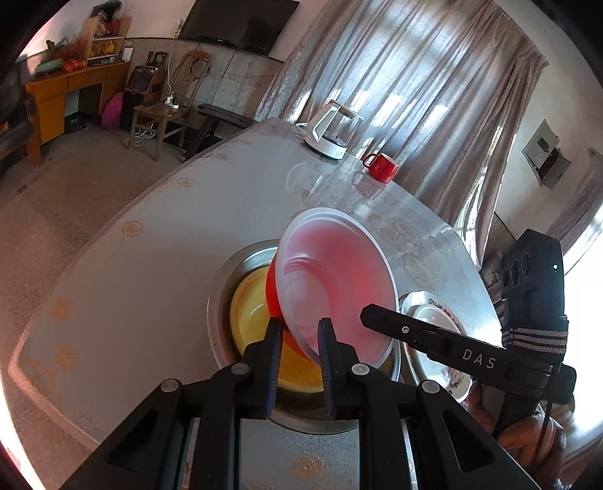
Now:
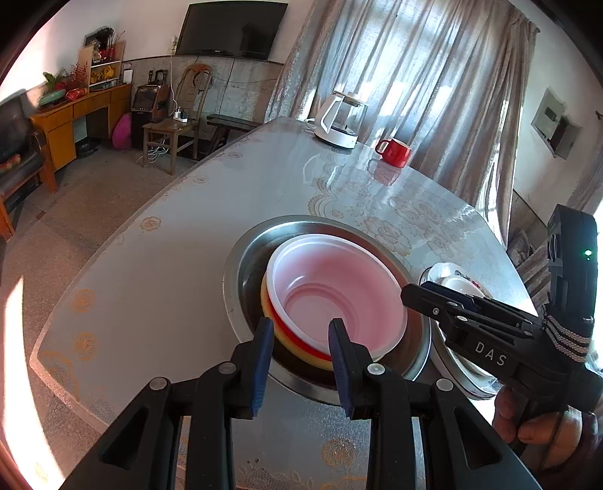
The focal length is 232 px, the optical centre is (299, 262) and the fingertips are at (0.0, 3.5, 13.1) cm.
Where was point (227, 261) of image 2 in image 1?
[210, 286]
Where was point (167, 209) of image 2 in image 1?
[149, 212]
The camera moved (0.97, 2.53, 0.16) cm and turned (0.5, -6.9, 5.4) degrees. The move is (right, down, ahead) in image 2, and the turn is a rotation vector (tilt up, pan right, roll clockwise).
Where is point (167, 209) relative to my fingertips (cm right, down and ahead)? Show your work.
In image 1: (149, 212)
Lens distortion: too large to triangulate
Depth ≈ 24.8 cm
Right of the camera ≈ -16.4 cm
Down from the camera ≈ -6.7 cm
Offset = (right, down, depth) - fingertips = (-16.4, -6.7, 24.8) - (0.0, 3.5, 13.1) = (-16.4, -10.2, 11.7) cm
Between the fingers? no
